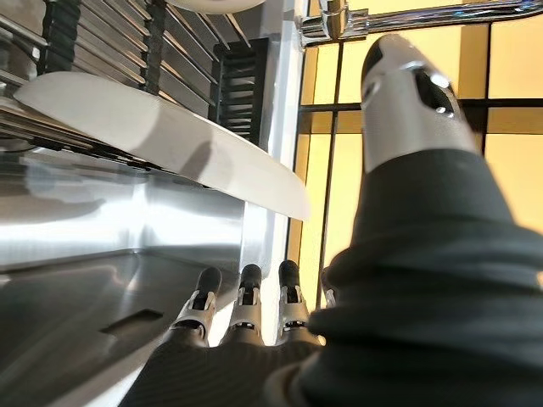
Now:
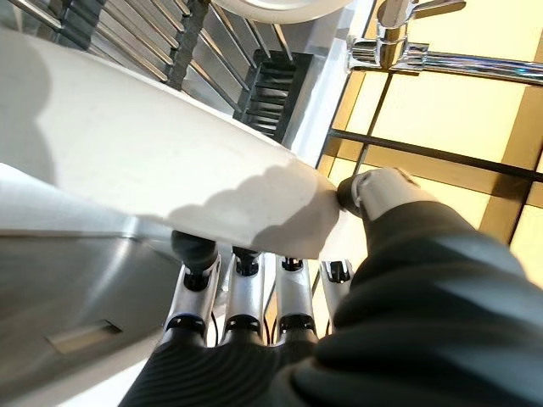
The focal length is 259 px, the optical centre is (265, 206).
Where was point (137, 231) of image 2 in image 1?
[142, 245]
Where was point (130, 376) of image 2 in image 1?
hidden
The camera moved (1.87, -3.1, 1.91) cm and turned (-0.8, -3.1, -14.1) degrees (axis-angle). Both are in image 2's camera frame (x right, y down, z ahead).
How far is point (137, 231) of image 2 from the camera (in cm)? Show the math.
Match in image 1: (142, 245)
Lens distortion: small
Without the rotation = (142, 245) rotated by (0.8, 3.1, 14.1) degrees = (154, 212)
Parallax in y = 212 − 231 = -19 px
Pixels from centre = 212 − 206 = 6 px
Depth = (focal length × move down − pixels from centre × move ahead) / parallax = (259 × (-3.1) − 6 × 1.91) / (-19) = (-802.9 − 11.46) / (-19) = -814.36 / (-19) = 42.9 cm
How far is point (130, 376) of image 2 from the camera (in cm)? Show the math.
Match in image 1: hidden, so can't triangulate
Depth by eye ≈ 17.3 cm
